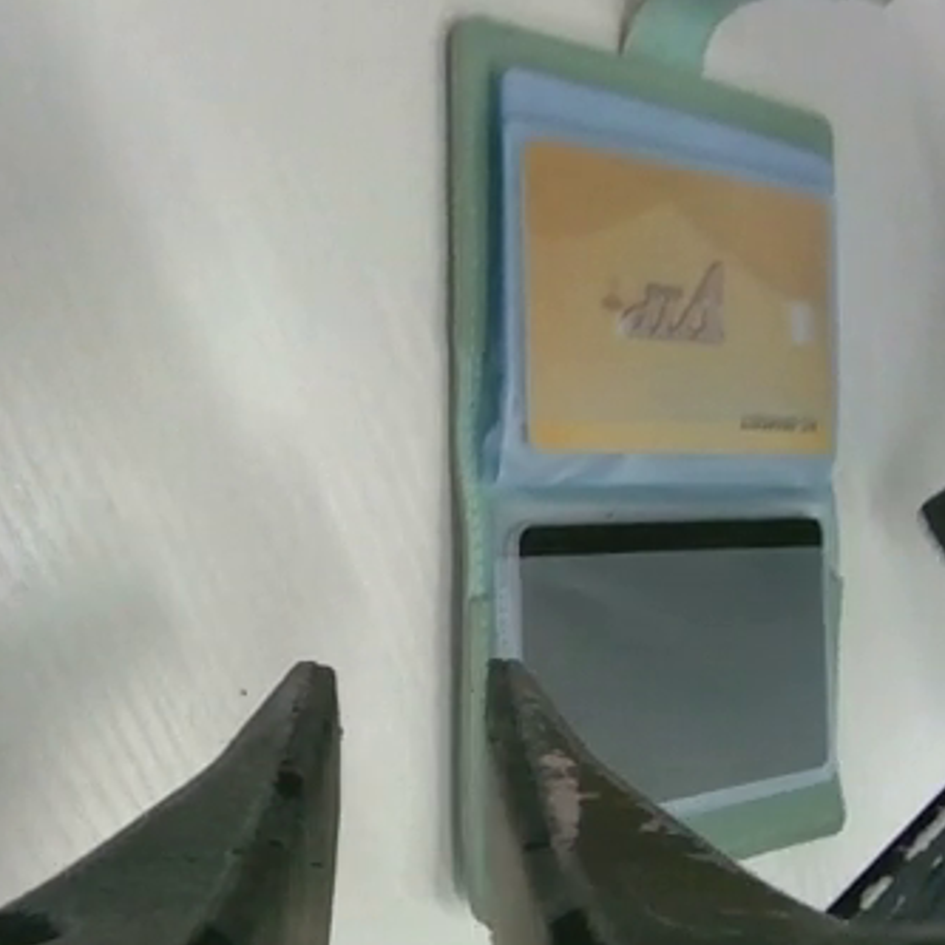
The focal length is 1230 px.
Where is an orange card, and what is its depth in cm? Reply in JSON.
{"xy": [676, 256], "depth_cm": 23.3}
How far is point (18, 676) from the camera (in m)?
0.171
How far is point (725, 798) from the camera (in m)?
0.245
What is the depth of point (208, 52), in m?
0.185
